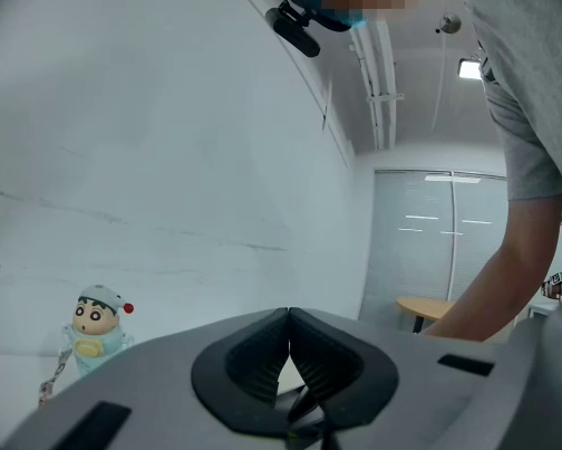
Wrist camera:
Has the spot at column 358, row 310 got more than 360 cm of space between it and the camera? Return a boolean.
False
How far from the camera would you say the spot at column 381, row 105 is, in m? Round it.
1.44 m
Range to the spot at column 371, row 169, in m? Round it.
2.00 m
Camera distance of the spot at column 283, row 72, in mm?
703 mm
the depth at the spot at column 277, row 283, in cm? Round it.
77 cm
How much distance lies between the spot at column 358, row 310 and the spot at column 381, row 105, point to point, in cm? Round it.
234 cm
